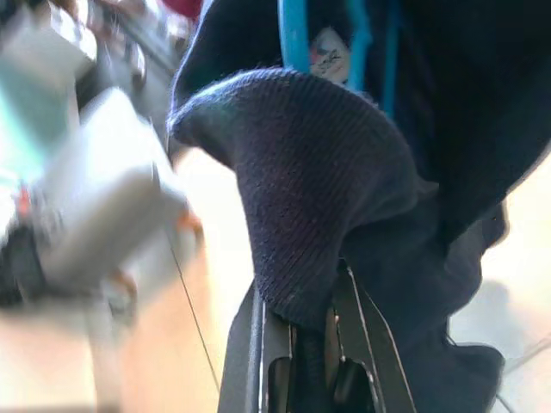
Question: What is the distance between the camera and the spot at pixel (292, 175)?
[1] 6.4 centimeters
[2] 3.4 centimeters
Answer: 1

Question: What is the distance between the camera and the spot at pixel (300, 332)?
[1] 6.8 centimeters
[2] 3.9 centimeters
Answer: 1

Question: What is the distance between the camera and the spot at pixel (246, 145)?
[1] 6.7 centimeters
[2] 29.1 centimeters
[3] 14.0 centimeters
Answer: 1

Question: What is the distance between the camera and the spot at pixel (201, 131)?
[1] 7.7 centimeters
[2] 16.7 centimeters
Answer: 1

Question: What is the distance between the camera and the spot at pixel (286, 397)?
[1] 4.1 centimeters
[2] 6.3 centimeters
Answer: 2

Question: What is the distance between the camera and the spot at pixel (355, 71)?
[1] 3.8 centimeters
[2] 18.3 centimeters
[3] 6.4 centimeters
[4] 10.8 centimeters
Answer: 4

